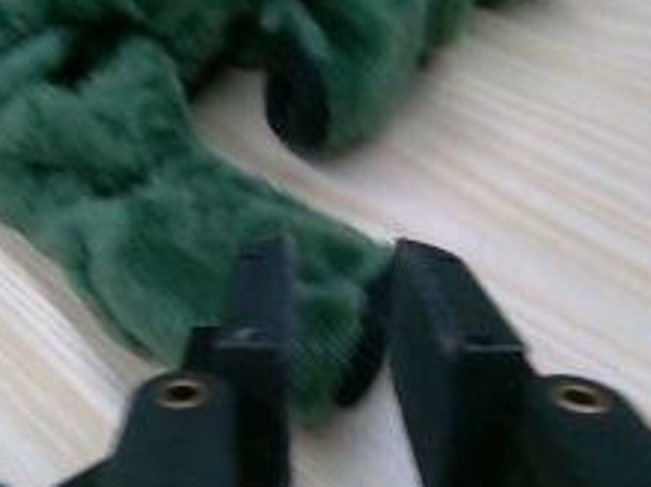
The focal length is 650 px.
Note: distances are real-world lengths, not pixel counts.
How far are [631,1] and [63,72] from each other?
0.705ft

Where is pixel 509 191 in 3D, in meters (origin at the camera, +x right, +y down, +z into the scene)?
(0.055, -0.016, 0.199)

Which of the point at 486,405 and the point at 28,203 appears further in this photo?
the point at 28,203

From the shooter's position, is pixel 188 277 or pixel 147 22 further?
pixel 147 22

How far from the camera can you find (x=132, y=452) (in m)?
0.06

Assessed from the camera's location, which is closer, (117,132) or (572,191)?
(117,132)

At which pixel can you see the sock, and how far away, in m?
(141, 203), 0.153 m

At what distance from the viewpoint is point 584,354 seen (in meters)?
0.17

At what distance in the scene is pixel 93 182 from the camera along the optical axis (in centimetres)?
16.9

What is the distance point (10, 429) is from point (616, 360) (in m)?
0.15

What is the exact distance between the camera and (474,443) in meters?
0.07

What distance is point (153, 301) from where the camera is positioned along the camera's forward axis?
134mm

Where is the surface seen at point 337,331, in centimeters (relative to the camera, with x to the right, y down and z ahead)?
(0.2, 1.7, 12.8)

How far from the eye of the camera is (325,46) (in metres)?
0.19

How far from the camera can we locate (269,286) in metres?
0.09

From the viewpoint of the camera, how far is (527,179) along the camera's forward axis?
202mm

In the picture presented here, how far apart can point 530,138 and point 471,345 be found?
155 millimetres

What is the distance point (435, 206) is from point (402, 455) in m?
0.08
